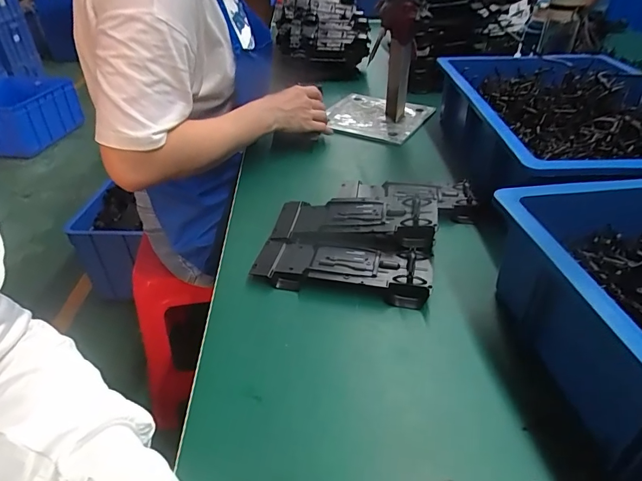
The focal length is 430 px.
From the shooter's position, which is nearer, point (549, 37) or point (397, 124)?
point (397, 124)

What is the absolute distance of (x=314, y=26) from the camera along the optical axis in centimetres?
111.6

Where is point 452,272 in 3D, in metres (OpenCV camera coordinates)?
(0.151, 0.036, 0.493)

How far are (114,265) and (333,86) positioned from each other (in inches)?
36.69

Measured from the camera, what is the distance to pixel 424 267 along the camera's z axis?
46.1 cm

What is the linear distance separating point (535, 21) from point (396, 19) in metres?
0.424

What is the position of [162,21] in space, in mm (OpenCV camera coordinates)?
(-194, -269, 527)

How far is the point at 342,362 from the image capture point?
396mm

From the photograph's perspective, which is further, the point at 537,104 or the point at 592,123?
the point at 537,104

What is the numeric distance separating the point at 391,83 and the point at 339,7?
599 mm

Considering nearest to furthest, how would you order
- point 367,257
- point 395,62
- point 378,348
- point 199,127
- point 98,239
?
point 378,348 < point 367,257 < point 199,127 < point 395,62 < point 98,239

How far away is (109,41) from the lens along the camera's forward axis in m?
0.526

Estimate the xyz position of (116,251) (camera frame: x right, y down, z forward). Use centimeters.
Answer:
(-66.5, 3.4, 139.9)

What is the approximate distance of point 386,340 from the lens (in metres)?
0.412

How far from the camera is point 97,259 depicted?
57.55 inches

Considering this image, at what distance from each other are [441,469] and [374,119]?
2.275 ft

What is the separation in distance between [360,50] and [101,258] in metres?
1.067

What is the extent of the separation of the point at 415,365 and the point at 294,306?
13.8 cm

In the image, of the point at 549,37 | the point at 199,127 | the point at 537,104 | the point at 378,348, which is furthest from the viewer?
the point at 549,37

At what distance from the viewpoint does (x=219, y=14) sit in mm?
630

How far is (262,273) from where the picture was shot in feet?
1.551

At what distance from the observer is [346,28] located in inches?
44.33

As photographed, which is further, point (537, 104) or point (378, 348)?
point (537, 104)
